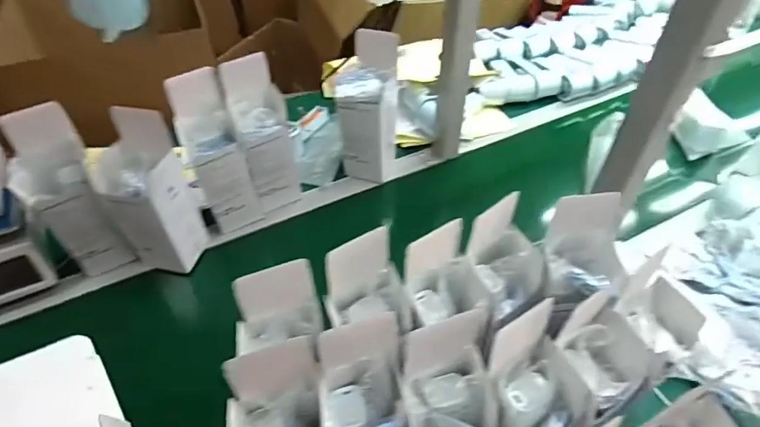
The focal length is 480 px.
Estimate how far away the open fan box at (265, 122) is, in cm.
74.4
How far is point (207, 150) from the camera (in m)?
0.680
